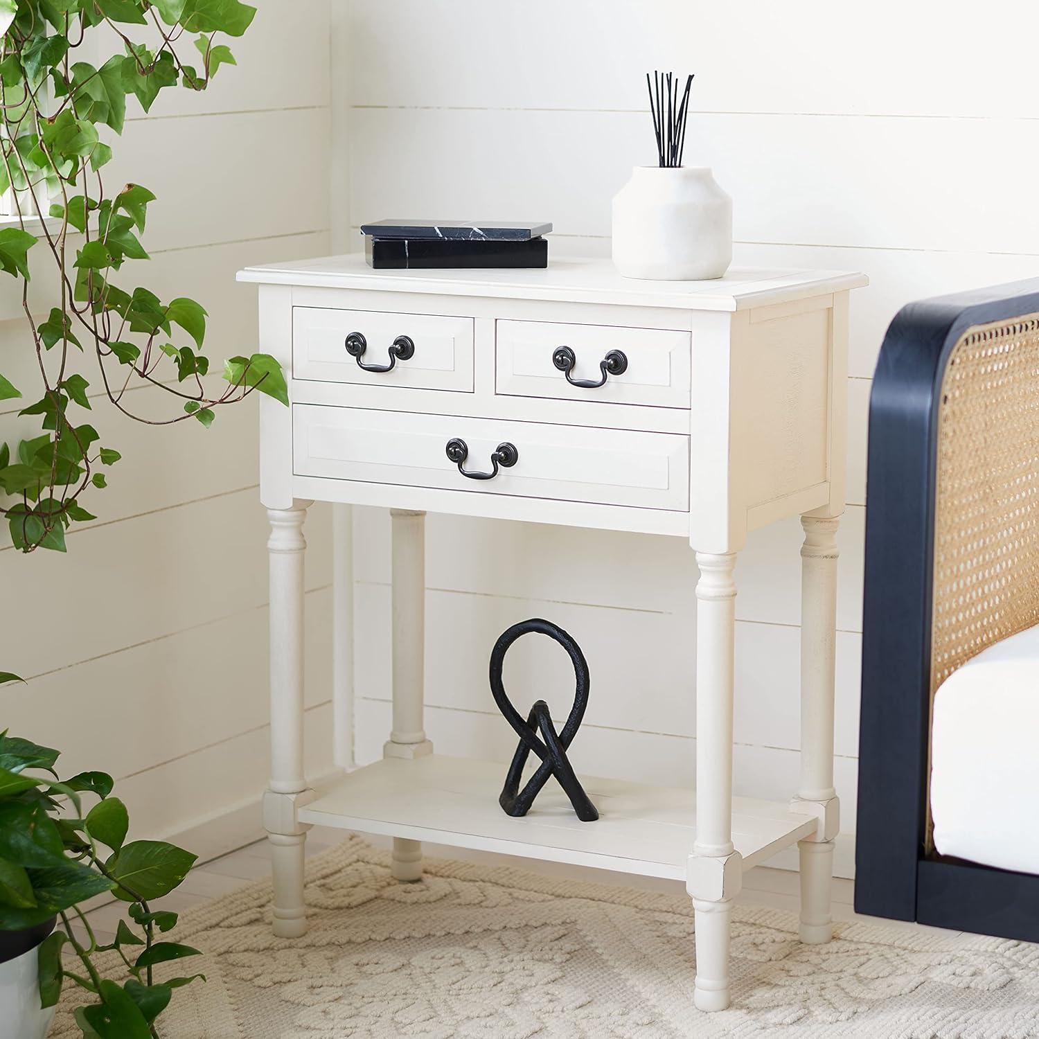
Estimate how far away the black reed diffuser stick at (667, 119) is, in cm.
402.8
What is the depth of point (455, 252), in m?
4.06
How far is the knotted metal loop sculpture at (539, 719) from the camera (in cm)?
414.1
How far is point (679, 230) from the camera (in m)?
3.95
